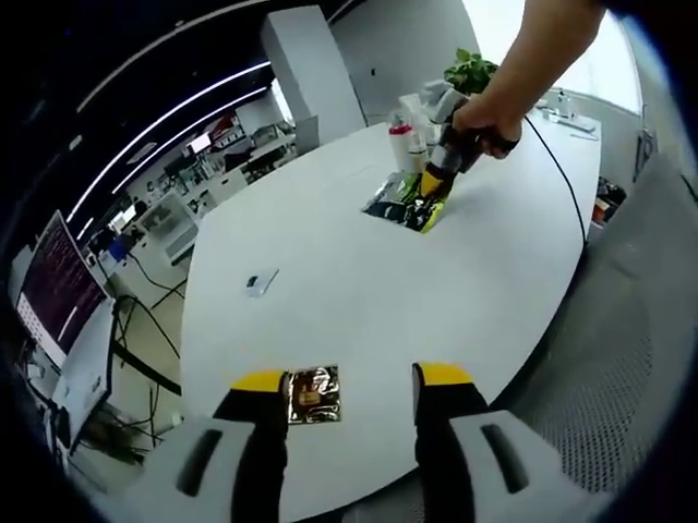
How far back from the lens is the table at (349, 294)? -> About 11.4 inches.
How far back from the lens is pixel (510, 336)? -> About 7.0 inches.
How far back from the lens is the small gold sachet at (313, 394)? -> About 7.9 inches.
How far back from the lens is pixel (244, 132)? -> About 173.2 inches.
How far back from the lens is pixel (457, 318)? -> About 8.5 inches.
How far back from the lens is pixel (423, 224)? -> About 13.2 inches.
